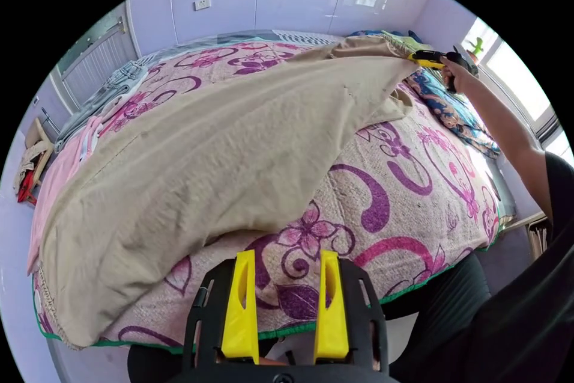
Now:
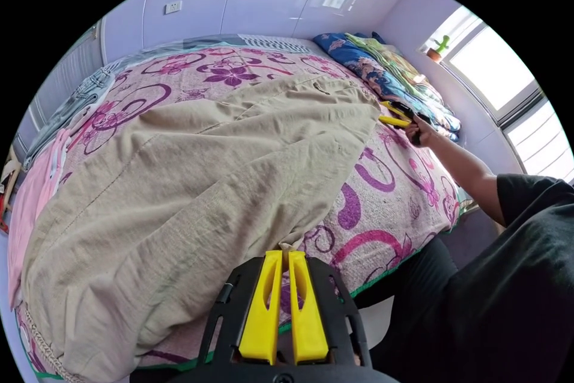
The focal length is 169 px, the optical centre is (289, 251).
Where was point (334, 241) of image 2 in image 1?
[354, 244]
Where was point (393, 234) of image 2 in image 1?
[425, 244]
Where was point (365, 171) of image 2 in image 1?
[399, 169]
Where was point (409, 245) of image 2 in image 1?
[442, 259]
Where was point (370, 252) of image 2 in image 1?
[395, 262]
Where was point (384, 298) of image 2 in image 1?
[407, 314]
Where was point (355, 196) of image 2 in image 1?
[384, 195]
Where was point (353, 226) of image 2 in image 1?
[379, 229]
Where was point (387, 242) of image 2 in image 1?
[417, 252]
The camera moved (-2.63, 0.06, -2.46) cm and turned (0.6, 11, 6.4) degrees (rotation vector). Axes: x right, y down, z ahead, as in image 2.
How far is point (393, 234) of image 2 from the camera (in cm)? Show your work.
Match in image 1: (425, 244)
Lens distortion: too large to triangulate
Depth ≈ 31.2 cm
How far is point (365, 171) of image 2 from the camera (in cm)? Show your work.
Match in image 1: (399, 169)
Lens distortion: too large to triangulate
Depth ≈ 32.2 cm
